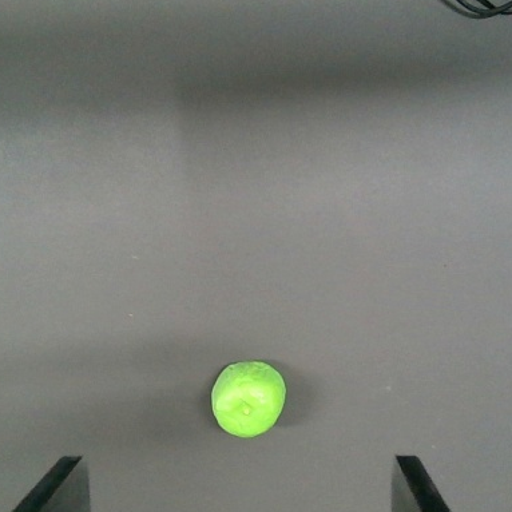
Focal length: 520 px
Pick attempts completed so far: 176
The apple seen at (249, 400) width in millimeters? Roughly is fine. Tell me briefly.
About 75 mm.

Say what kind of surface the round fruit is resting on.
a plain grey surface

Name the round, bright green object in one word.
apple

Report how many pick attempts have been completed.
176 pick attempts

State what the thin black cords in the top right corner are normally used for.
carrying power or signals

